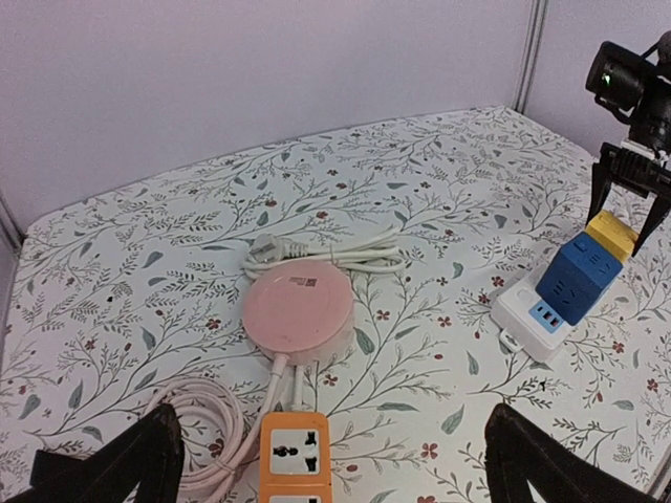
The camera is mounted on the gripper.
[request] With x increasing to the right across the image, is the x-coordinate of the pink round reel seen at <299, 306> less than that of the blue plug cube seen at <583, 269>?
[reply] yes
[request] If the picture were rotated 90 degrees to the right, would the pink round reel seen at <299, 306> sit below or above the blue plug cube seen at <583, 269>?
[reply] above
[request] One statement says the white power strip seen at <532, 327> is right of the image centre; another says it is left. Which should be accepted, the first or the second?
[reply] the first
